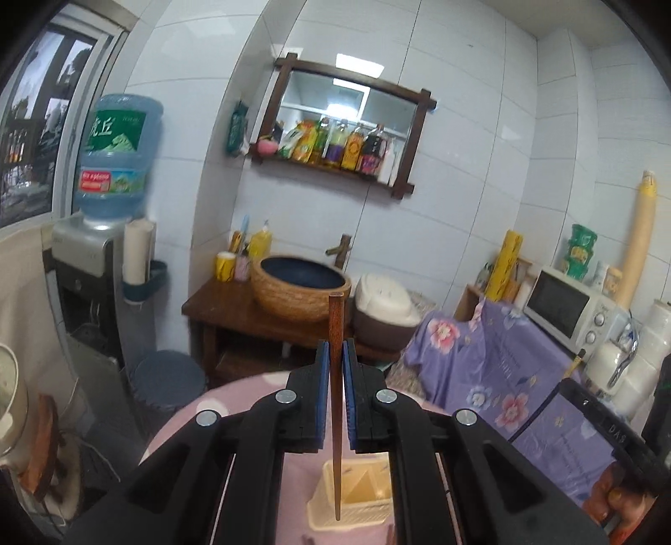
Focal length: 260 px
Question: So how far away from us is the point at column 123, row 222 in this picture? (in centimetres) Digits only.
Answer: 57

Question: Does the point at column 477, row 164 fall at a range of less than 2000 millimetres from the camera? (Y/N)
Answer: Y

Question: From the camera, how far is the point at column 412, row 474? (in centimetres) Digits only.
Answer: 4

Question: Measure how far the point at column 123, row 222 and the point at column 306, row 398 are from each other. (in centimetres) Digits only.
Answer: 83

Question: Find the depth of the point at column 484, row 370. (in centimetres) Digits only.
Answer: 96

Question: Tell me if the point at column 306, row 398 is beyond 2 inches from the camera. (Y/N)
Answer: Y

